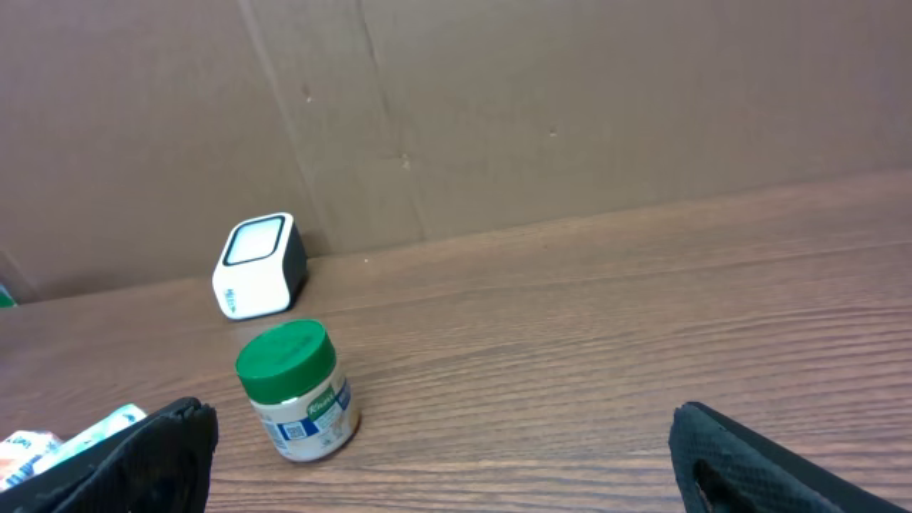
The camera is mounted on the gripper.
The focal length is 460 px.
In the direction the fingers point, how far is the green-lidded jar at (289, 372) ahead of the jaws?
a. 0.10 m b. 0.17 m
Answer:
b
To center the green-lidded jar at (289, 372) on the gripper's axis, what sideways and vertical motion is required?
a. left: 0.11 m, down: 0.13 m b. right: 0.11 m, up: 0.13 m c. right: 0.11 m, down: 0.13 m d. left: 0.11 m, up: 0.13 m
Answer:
a
